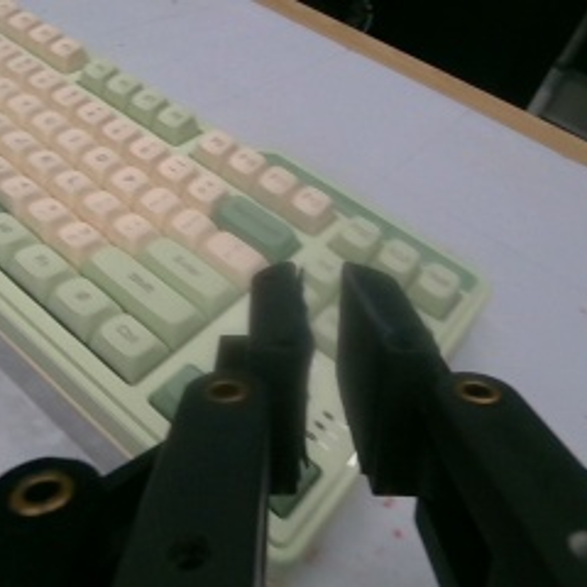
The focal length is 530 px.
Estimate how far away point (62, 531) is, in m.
0.053
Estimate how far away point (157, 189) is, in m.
0.231
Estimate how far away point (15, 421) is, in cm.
18.3
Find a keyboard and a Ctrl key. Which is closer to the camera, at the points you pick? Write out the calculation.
Keyboard: at (94, 211), depth ≈ 21.7 cm
Ctrl key: at (130, 348), depth ≈ 17.8 cm
Compare the depths: 17.8 < 21.7
Closer: Ctrl key
